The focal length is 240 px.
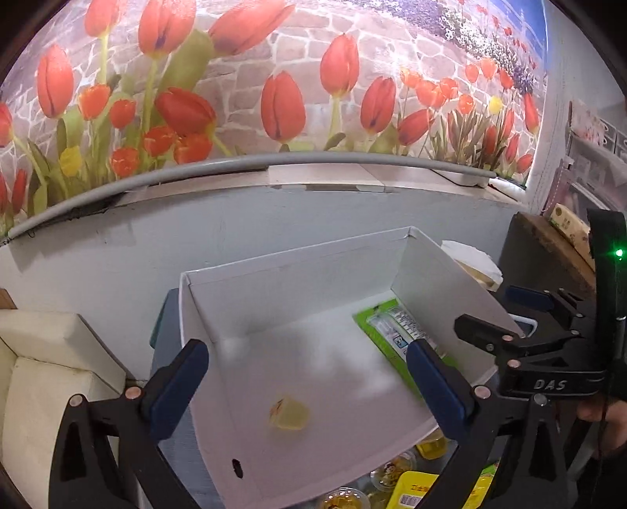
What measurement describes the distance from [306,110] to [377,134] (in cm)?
12.1

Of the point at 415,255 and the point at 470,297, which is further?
the point at 415,255

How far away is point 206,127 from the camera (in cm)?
25.2

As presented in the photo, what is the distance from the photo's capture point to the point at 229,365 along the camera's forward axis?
0.258 meters

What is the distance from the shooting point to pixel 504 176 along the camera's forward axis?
456 mm

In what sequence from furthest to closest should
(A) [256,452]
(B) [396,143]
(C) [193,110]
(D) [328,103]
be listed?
(B) [396,143] → (D) [328,103] → (C) [193,110] → (A) [256,452]

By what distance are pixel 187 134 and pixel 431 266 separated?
36.3 cm

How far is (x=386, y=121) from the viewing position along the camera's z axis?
31.0 centimetres

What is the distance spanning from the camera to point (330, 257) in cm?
26.8

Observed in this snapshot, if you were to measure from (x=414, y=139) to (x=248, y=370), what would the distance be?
43.4 cm

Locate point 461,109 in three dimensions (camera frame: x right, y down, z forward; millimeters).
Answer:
(289, -304, 309)

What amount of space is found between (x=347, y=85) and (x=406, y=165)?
179mm

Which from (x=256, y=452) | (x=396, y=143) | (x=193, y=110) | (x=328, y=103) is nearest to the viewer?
(x=256, y=452)

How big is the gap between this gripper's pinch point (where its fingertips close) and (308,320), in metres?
0.188

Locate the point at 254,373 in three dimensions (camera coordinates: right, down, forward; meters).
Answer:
(-0.063, 0.118, 0.253)

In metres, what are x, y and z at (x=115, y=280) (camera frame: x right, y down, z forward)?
(-0.405, 0.019, 0.385)

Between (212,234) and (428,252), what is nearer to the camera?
(428,252)

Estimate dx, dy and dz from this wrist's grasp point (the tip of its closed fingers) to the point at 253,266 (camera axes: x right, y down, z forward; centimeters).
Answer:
(-5.5, -3.9, 10.3)

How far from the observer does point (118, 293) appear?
0.407 metres

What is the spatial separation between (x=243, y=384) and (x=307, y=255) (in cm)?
16.1

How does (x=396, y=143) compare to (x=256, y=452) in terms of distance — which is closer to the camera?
(x=256, y=452)

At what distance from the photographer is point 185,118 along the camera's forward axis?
234 mm

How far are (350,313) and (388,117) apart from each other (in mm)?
307

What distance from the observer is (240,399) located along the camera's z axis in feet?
0.748

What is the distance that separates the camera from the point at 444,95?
0.286 m

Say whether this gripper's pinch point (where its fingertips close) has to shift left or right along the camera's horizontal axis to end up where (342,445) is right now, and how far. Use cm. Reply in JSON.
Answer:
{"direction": "right", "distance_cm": 3.4}

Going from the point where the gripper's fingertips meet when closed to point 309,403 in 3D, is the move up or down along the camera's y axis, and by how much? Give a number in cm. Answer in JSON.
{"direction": "down", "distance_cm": 10.8}
